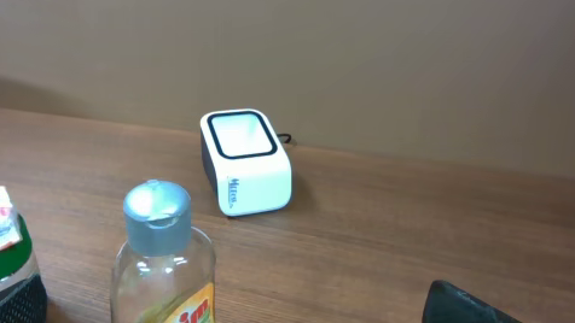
Query: how much further forward from the gripper tips to the bottle at column 165, row 295
Options: 11.8 inches | 2.7 inches | 5.7 inches
Result: 2.7 inches
Query: By how much should the gripper move forward to bring its tips level with the scanner at column 245, row 162?
Options: 12.9 inches | 8.8 inches
Result: 12.9 inches
Query: Quick one: lateral offset from the jaws to the scanner at column 245, row 162?
Result: 0.3 inches right
Query: Would a move to the left bring the gripper in line with the bottle at column 165, row 295?
Options: No | Yes
Result: Yes
